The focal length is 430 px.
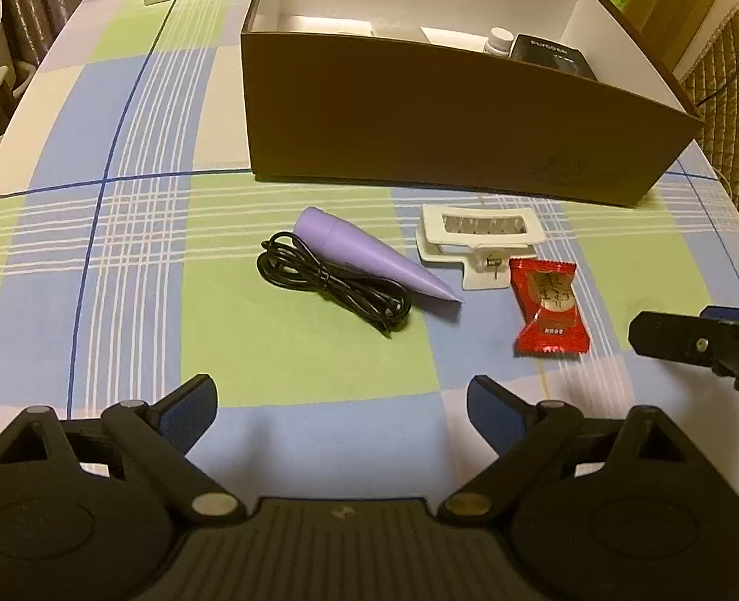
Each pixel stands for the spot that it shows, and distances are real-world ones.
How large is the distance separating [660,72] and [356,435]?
383mm

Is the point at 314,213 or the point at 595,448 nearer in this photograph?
the point at 595,448

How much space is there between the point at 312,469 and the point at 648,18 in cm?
104.9

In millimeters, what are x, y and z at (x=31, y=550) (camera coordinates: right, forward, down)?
(-47, 39, 37)

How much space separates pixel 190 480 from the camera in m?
0.07

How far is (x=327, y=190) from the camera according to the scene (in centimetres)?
30.1

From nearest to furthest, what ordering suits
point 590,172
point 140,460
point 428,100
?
point 140,460 → point 428,100 → point 590,172

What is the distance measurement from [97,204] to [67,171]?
53 millimetres

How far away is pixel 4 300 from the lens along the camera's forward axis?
221 mm

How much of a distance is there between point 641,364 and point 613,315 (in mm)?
44

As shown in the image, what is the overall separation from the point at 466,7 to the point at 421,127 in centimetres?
25.9

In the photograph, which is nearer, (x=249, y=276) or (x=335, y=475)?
(x=335, y=475)

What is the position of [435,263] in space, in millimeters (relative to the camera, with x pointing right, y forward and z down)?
(44, 288, -24)

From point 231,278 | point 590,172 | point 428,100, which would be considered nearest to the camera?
point 428,100

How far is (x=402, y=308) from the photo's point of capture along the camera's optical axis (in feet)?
0.81

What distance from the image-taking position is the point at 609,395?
261 mm

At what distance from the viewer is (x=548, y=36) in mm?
419

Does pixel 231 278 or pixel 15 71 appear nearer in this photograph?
pixel 231 278

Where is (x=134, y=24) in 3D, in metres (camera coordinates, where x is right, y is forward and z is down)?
(-0.262, 0.363, -0.310)

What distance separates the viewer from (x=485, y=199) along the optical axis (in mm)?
321

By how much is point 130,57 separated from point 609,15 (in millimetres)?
496

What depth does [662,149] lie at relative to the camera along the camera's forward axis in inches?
10.68

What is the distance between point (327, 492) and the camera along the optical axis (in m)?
0.21
